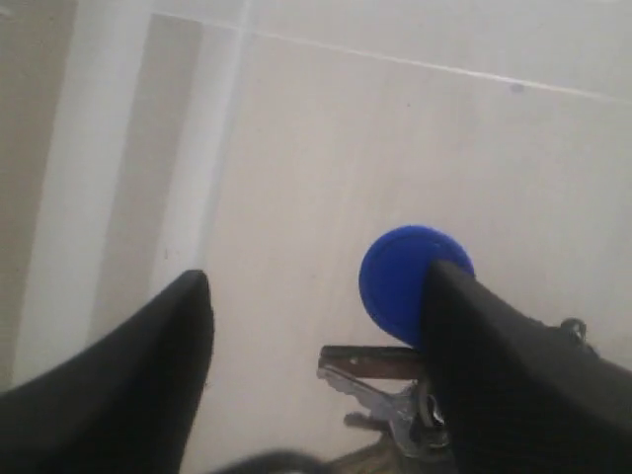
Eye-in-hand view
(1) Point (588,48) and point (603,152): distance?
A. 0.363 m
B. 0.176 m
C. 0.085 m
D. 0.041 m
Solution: D. 0.041 m
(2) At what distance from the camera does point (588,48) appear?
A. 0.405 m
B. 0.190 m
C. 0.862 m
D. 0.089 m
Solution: B. 0.190 m
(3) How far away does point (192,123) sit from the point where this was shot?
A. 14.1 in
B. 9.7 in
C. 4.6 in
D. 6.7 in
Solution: B. 9.7 in
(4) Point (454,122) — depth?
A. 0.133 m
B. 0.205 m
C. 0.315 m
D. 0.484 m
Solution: B. 0.205 m
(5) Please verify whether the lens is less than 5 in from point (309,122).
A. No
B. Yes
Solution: A. No
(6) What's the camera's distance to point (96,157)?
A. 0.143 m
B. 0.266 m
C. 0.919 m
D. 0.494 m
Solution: B. 0.266 m
